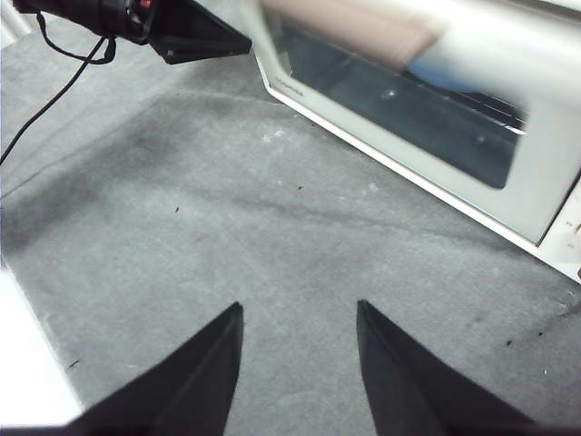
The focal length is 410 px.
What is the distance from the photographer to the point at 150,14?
1.153 ft

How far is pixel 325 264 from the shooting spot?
342 mm

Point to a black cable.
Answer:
[68, 85]

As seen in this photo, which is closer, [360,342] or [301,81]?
[360,342]

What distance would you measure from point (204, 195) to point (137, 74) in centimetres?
24.8

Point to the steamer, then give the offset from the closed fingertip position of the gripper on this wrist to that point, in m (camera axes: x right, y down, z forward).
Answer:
(545, 163), offset (0.138, -0.059, 0.109)

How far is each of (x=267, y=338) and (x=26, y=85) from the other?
0.523m

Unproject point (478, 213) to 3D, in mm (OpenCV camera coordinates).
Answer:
(136, -2, 308)

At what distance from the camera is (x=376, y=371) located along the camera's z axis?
3.90 inches

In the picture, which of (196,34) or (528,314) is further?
(196,34)

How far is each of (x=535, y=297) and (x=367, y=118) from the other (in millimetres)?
187

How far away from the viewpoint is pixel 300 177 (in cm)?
39.9

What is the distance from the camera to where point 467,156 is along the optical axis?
279mm

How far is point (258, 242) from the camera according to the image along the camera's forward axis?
36.6 cm

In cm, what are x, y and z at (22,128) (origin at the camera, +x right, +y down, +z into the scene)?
(-34.9, -11.2, 52.1)

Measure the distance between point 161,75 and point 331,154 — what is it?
273 mm

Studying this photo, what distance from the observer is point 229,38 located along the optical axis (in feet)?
1.263

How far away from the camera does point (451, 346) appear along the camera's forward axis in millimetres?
289

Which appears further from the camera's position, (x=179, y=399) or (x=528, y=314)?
(x=528, y=314)
